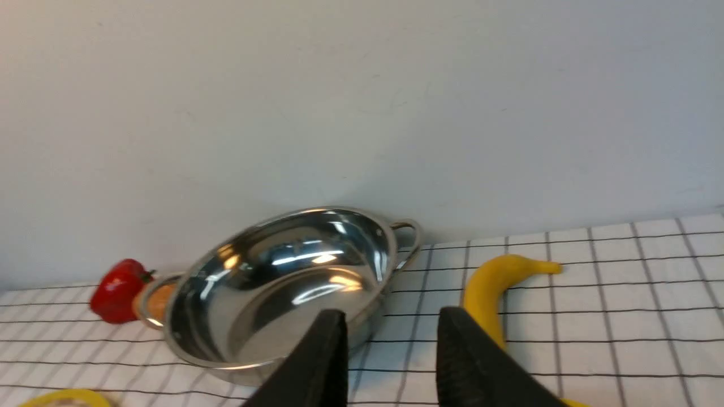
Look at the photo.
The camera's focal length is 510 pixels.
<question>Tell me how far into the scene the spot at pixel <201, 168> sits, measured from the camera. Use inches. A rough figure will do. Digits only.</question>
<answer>28</answer>
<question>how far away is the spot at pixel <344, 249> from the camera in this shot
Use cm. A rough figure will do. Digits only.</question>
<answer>68</answer>
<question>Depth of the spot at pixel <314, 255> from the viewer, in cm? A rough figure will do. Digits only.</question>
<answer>70</answer>
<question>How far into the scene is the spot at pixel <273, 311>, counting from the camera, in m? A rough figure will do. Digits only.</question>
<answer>0.67</answer>
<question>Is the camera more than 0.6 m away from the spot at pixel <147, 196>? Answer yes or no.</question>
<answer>Yes.</answer>
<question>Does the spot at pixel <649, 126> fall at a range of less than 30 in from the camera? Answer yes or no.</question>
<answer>Yes.</answer>
